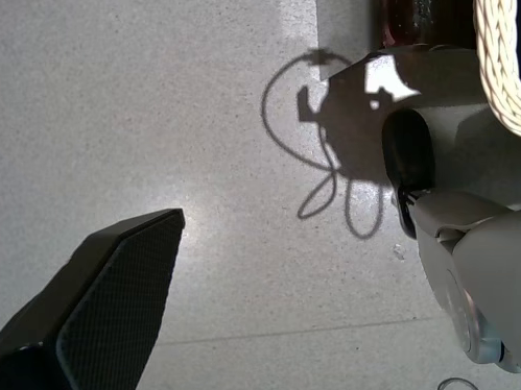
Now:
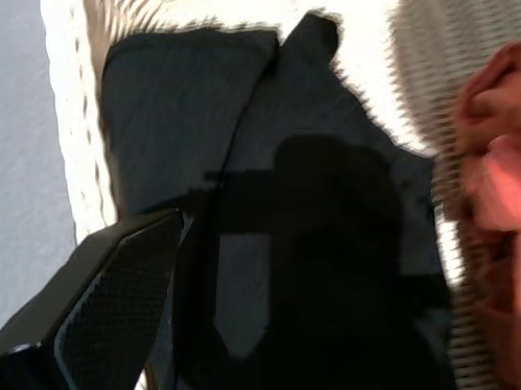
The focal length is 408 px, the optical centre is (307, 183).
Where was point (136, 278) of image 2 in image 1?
on the gripper
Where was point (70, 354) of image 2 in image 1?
on the gripper
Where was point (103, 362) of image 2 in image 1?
on the gripper
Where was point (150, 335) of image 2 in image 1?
on the gripper
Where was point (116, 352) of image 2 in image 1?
on the gripper
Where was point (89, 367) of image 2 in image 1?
on the gripper
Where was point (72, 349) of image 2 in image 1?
on the gripper
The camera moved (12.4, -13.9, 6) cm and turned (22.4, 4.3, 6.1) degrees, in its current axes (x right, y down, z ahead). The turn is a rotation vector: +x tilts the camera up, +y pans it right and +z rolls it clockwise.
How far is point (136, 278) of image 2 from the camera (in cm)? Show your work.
Match in image 1: it moves with the camera, so can't triangulate
Depth by eye ≈ 8.3 cm
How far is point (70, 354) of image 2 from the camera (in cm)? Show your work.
Match in image 1: it moves with the camera, so can't triangulate
Depth by eye ≈ 6.1 cm
